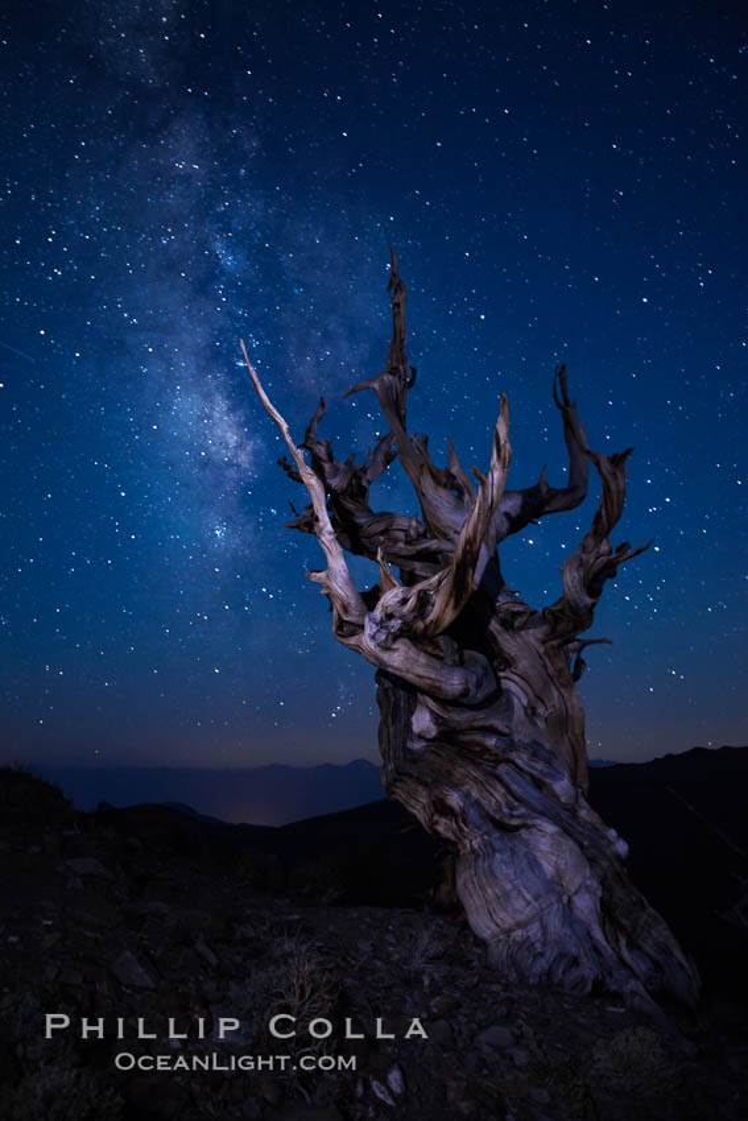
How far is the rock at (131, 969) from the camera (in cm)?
376.6
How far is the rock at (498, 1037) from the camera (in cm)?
402.3
